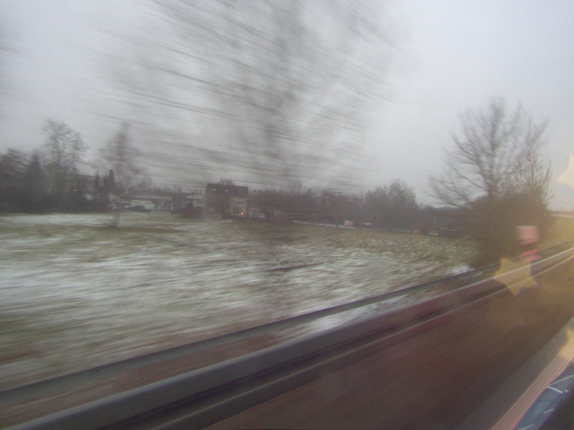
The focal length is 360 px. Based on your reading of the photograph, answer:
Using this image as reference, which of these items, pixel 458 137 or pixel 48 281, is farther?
pixel 458 137

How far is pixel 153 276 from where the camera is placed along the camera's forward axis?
1621cm

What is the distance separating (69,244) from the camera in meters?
24.4

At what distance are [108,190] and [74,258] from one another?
15.2 m

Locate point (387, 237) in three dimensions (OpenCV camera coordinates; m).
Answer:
(16.80, 3.65, 60.28)

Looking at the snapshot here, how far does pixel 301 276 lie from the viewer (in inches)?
742

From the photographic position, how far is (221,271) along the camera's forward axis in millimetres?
18708

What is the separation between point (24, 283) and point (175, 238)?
9484 millimetres

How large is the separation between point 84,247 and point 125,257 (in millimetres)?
5262

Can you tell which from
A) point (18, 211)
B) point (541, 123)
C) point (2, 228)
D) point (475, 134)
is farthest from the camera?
point (18, 211)

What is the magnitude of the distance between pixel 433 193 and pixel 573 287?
43.0 ft

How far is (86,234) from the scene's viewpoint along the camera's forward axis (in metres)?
32.4

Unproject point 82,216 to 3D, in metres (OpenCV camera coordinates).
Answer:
(-34.03, 0.30, 58.06)

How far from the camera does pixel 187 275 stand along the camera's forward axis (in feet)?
55.9

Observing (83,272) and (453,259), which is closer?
(83,272)

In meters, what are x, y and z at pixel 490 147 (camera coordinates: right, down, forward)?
(9.99, -3.22, 17.89)

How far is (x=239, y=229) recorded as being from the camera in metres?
6.42

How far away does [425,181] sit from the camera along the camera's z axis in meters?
20.1

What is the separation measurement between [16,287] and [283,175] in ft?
39.9

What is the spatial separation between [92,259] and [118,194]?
14441 mm

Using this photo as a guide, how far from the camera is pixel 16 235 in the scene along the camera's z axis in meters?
26.9

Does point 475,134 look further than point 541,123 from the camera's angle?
Yes

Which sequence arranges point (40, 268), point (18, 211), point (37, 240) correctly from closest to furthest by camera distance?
point (40, 268)
point (37, 240)
point (18, 211)
